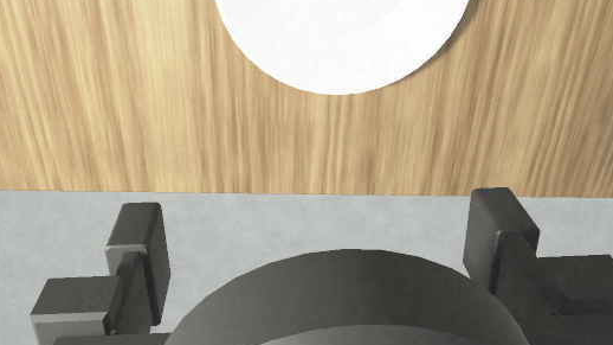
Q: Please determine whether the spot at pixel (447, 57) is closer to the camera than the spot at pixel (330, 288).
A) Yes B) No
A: B
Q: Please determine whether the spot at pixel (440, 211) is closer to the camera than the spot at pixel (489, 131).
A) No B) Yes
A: A
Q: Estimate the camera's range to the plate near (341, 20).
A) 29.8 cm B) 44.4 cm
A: B
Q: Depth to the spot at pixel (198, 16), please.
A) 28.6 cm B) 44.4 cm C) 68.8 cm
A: B
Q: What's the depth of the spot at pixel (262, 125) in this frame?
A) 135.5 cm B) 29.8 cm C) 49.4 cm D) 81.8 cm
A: C
